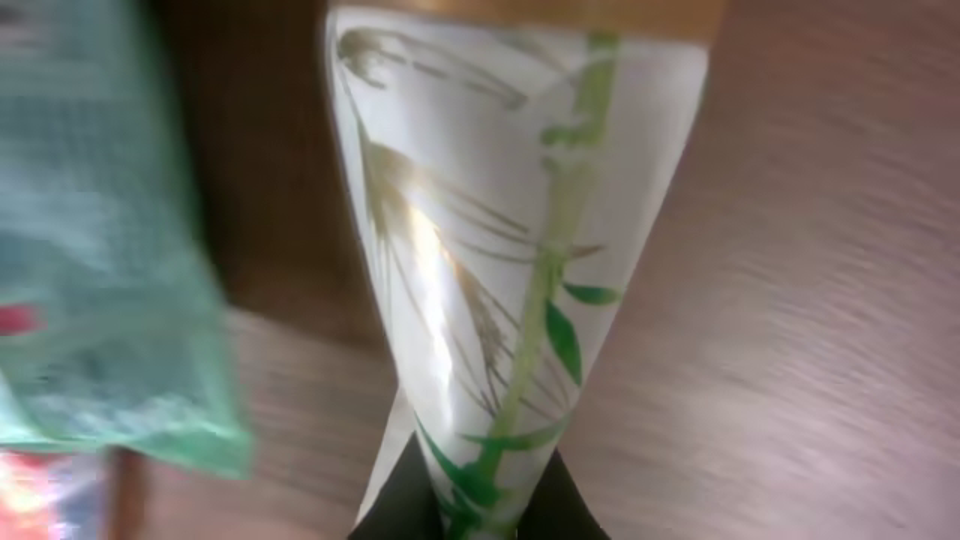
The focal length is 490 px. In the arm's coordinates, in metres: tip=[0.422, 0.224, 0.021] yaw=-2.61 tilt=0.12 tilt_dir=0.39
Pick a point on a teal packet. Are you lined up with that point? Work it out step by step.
Teal packet: at (114, 353)
Spot straight below the gripper: (488, 371)
Gap right in the image ≈ -0.073 m
Gap up in the image ≈ 0.015 m
Image right, in the arm's axes = (cos(yaw), sin(yaw)) = (cos(-2.61), sin(-2.61)) = (-0.862, -0.507)
Image up, in the arm's axes = (-sin(yaw), cos(yaw)) = (0.507, -0.862)
Move = gap right × image right + gap up × image up = -0.073 × (-0.862, -0.507) + 0.015 × (0.507, -0.862) = (0.071, 0.024) m
New position = tip + move = (0.422, 0.224) + (0.071, 0.024) = (0.493, 0.248) m
Length of the move = √(0.071² + 0.024²) = 0.075 m
Lined up (within 0.02 m)? 0.075 ≥ 0.02, so no
